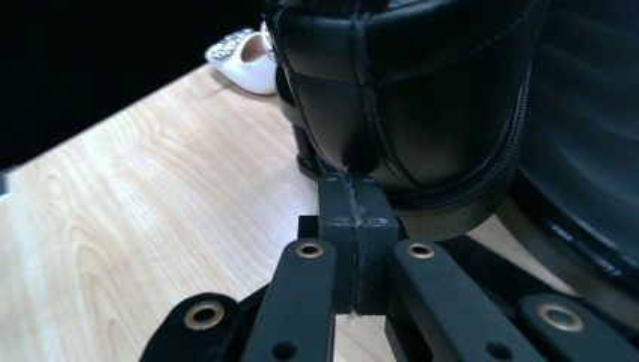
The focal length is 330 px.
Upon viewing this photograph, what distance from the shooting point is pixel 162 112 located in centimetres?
40.4

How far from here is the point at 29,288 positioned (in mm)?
272

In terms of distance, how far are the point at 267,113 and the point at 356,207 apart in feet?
1.00

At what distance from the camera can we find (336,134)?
0.10 meters

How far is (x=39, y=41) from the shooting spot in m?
0.48

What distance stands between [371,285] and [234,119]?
32.5 cm

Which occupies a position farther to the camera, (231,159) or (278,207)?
(231,159)

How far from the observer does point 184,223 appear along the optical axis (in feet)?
0.95

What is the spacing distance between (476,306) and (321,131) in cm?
6.8

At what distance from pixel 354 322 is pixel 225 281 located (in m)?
0.10

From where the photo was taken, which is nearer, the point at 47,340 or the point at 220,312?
the point at 220,312

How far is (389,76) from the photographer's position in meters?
0.09

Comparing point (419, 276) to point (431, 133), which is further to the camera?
point (431, 133)

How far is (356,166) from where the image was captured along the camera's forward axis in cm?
11.3

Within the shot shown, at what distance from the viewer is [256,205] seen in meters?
0.29

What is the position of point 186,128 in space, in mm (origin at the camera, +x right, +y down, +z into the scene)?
(-153, -59, 376)

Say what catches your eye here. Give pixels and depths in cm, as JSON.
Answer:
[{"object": "black shoe", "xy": [407, 91], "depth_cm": 9.7}]

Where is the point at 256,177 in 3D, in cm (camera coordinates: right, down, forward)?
(-5.9, -0.3, 31.2)
